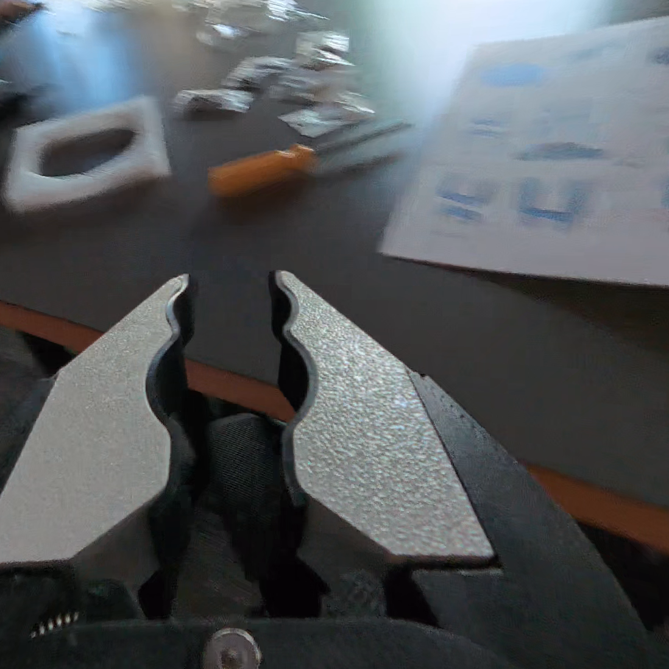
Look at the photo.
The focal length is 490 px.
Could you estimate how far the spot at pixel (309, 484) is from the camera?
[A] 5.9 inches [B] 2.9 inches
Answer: [B] 2.9 inches
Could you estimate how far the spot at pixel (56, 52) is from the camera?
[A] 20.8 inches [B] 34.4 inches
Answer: [A] 20.8 inches
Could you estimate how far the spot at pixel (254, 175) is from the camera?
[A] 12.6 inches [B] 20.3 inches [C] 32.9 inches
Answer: [A] 12.6 inches
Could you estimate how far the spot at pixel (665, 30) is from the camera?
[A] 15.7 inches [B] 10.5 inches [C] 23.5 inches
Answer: [A] 15.7 inches
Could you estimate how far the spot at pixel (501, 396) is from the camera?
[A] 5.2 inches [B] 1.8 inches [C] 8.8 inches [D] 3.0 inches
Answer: [C] 8.8 inches
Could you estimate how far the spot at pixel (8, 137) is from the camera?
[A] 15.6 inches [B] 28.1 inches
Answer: [A] 15.6 inches
